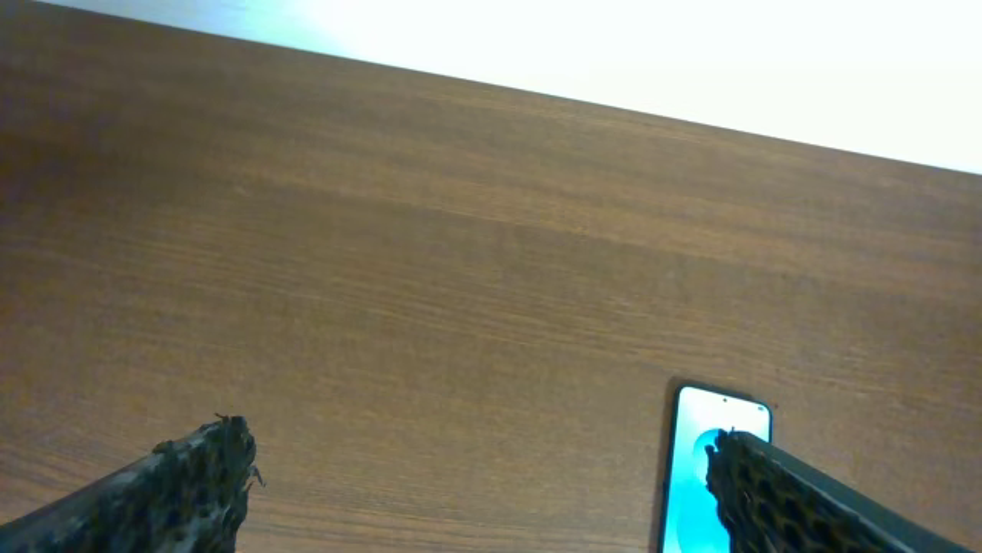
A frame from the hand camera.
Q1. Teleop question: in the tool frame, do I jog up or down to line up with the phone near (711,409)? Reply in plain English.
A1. In the gripper's frame, the vertical direction toward the phone near (711,409) is down.

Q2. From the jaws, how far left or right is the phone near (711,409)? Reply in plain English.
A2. The side offset from the fingertips to the phone near (711,409) works out to 17.1cm to the right.

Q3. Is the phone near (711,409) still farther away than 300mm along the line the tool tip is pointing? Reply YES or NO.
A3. NO

